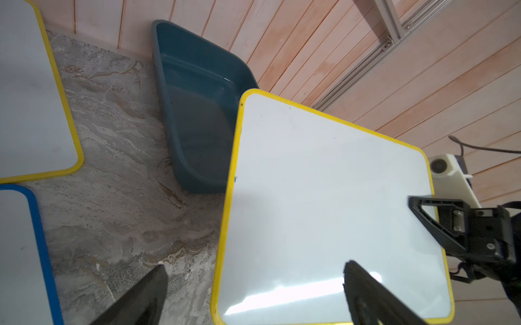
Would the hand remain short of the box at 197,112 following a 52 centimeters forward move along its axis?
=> Nope.
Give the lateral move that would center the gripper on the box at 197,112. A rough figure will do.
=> 5 inches to the left.
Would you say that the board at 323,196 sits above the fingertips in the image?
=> Yep.
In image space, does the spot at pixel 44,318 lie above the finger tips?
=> Nope.
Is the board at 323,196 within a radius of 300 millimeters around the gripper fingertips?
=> Yep.
